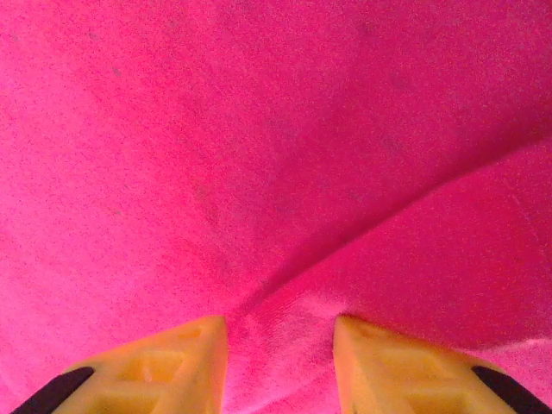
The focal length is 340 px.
- the spot at (446, 254) depth: 3.0 in
- estimated depth of the spot at (502, 181): 2.6 in
- distance camera to the spot at (55, 162): 3.8 in
- lens-to-spot at (292, 219) distance: 3.3 in
- spatial distance the spot at (292, 219) to the spot at (55, 162): 2.8 in
- measured depth of the spot at (15, 221): 4.5 in
